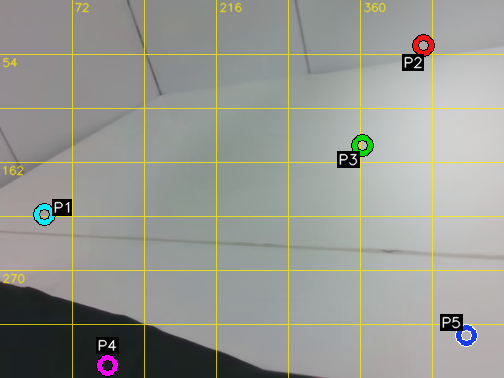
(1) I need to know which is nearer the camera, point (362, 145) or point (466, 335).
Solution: Point (466, 335), it seems.
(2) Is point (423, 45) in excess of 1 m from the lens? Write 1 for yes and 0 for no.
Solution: 0
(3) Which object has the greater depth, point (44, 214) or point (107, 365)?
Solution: Point (44, 214), by depth.
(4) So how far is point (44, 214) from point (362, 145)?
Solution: approx 0.442 m
